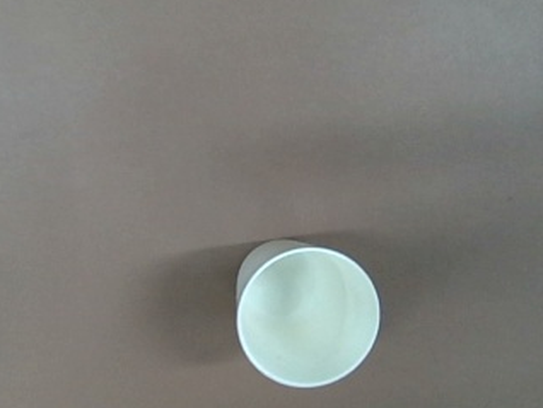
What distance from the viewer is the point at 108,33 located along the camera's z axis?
1.318ft

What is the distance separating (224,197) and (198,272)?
52 mm

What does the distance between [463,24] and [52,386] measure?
355 mm

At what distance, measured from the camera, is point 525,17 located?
44.5cm

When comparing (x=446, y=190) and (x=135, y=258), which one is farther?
(x=446, y=190)

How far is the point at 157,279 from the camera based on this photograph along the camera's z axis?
0.426m

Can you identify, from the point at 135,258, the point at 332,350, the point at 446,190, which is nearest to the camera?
the point at 332,350

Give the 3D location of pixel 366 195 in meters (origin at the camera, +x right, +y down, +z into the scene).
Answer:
(0.060, -0.005, 0.443)

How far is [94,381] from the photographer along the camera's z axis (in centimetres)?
42.8

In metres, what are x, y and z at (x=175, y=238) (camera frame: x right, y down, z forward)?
(-0.063, 0.022, 0.425)

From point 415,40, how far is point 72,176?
0.767 ft

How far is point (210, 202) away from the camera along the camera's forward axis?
42.6 cm

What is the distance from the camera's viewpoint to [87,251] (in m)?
0.416

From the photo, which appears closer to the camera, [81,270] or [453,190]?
[81,270]

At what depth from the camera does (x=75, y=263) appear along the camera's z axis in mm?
416

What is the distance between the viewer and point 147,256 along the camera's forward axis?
1.389 feet

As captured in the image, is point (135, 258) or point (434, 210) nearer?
point (135, 258)

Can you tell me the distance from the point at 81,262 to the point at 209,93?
136 millimetres

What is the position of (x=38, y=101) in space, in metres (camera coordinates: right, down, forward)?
(-0.146, -0.064, 0.399)

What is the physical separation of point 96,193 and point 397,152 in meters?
0.195

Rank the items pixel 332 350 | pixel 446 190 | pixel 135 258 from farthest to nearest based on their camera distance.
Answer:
pixel 446 190 → pixel 135 258 → pixel 332 350

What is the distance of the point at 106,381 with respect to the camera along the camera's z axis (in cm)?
42.9

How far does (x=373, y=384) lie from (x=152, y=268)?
17.0 centimetres
